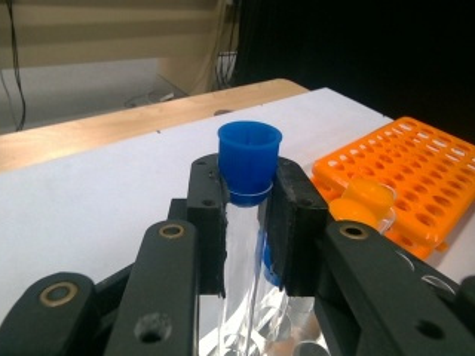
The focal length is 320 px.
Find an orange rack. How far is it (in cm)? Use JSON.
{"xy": [437, 169], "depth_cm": 34.5}
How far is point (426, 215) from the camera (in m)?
0.28
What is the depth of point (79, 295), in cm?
5.9
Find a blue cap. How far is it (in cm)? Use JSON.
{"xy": [256, 134], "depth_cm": 10.6}
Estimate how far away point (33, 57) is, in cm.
133.7
